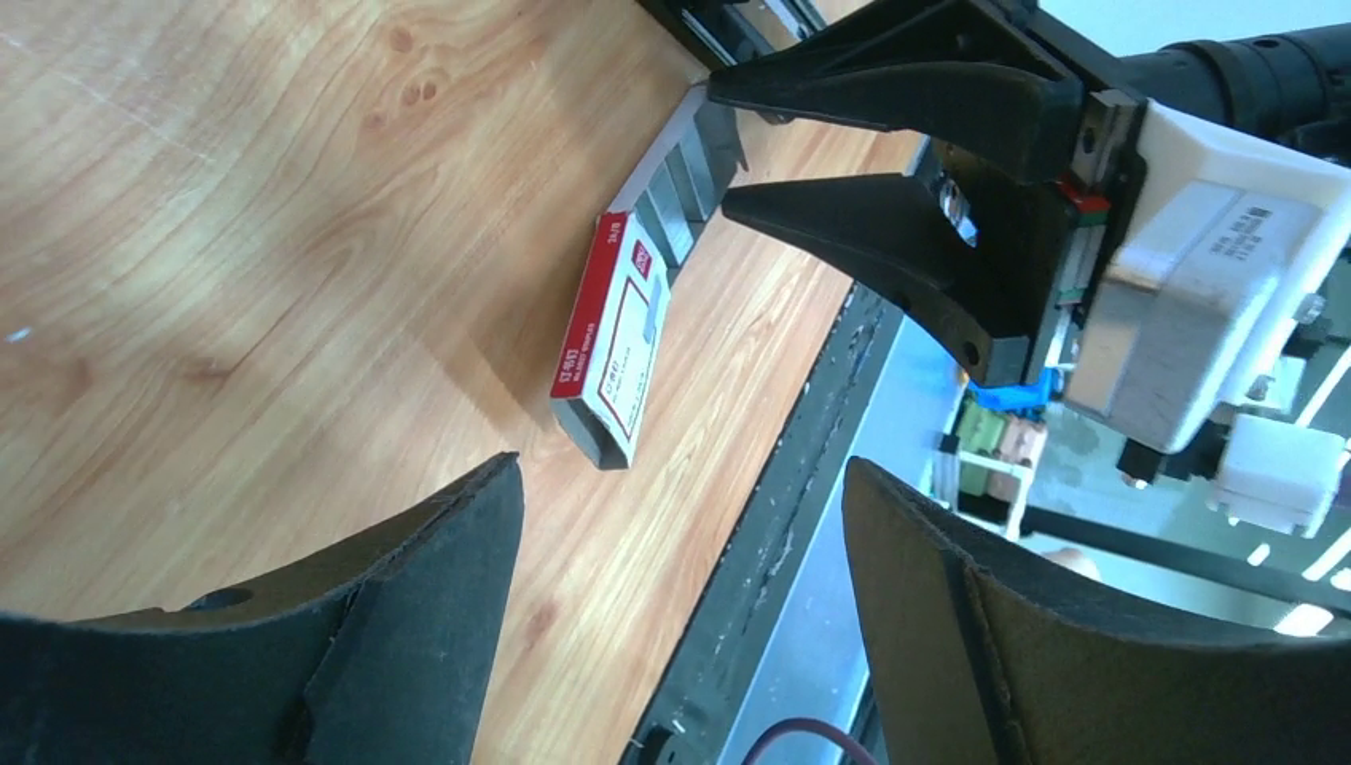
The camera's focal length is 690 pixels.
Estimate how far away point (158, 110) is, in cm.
11.1
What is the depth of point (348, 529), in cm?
16.0
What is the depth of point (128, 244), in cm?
11.1
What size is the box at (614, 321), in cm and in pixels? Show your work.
Real size: about 7.3 cm
Edges: (585, 454), (638, 217)
Apparent size = sqrt((638 - 585)^2 + (454 - 217)^2) = 243 px
